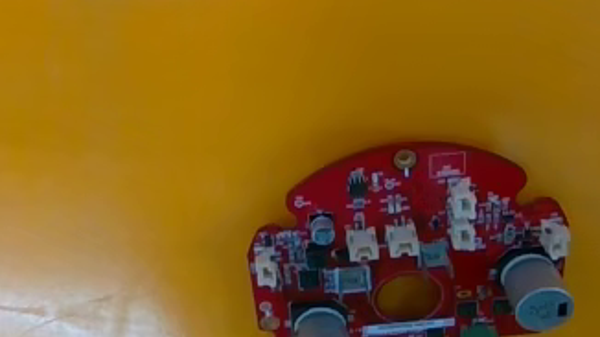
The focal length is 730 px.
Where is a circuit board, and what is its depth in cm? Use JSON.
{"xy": [457, 225], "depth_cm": 19.9}
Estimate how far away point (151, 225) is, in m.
0.220
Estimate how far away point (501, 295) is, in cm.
21.5
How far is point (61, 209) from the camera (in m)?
0.219
